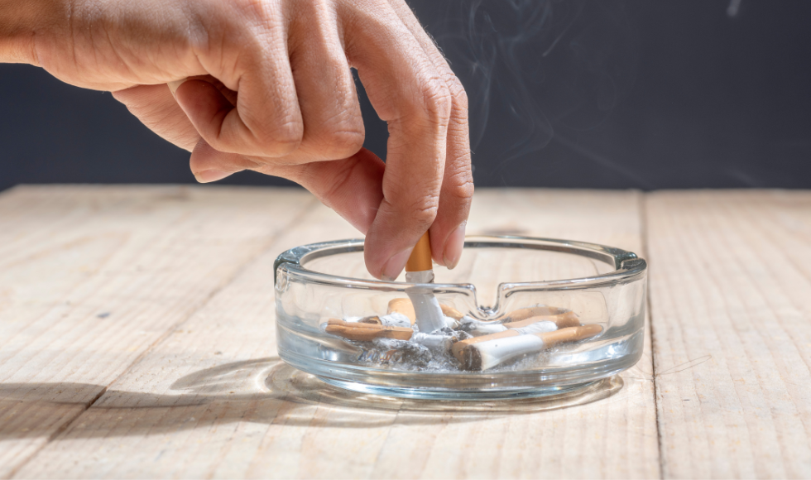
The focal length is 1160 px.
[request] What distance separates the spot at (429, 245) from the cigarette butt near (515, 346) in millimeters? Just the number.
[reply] 45
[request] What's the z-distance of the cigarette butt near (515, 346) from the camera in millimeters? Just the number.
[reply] 314
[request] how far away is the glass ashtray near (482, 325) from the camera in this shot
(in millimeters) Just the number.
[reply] 330
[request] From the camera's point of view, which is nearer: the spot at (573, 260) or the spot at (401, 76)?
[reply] spot at (401, 76)
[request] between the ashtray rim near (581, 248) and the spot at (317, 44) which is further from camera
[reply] ashtray rim near (581, 248)
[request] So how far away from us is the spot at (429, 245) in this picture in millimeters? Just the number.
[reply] 343
